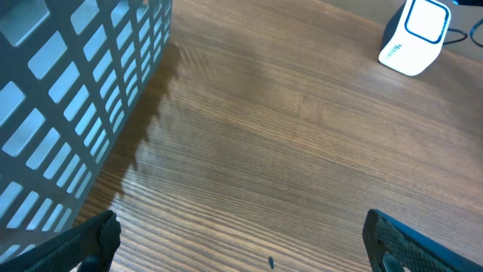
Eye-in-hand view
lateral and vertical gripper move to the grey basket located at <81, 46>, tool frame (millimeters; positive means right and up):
(-98, 56)
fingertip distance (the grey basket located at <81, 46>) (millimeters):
142
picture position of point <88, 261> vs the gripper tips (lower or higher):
lower
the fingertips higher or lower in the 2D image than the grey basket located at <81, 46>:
lower
